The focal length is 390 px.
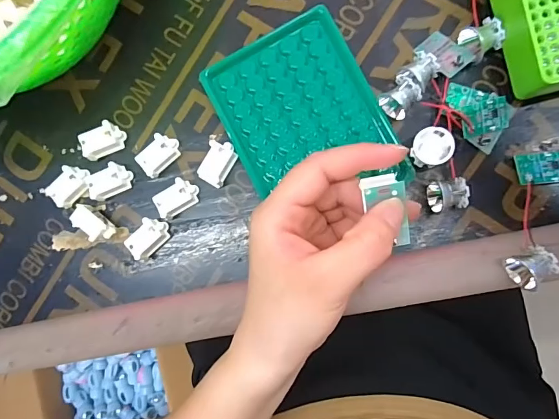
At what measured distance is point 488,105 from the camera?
250 millimetres

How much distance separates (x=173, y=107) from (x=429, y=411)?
0.30 metres

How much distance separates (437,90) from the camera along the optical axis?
10.04 inches

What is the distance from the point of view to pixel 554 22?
248mm

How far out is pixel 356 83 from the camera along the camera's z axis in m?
0.26

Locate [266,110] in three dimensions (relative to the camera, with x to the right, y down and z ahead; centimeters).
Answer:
(-1.0, -6.6, 26.7)

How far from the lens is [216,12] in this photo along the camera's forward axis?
279mm

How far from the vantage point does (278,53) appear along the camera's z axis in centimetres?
27.0

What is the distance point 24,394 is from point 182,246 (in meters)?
1.04

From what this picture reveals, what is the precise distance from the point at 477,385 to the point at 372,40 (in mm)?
291

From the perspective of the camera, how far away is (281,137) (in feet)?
0.87

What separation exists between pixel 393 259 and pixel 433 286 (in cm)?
2.8

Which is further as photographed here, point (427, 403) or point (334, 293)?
point (427, 403)

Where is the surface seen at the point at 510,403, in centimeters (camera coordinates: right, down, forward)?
(19.6, 16.7, 33.7)

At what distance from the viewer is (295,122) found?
265mm

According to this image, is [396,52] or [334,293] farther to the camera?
[396,52]

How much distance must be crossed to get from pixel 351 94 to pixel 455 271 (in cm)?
13.0

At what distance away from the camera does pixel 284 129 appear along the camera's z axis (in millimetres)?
265

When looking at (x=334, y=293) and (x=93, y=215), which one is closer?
(x=334, y=293)

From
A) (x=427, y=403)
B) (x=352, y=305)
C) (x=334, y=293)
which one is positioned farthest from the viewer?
(x=427, y=403)

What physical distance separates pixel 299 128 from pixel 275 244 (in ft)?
0.34

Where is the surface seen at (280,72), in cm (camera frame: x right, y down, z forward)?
(0.0, -9.1, 26.9)

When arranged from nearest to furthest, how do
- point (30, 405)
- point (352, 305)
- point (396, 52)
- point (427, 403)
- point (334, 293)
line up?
1. point (334, 293)
2. point (352, 305)
3. point (396, 52)
4. point (427, 403)
5. point (30, 405)
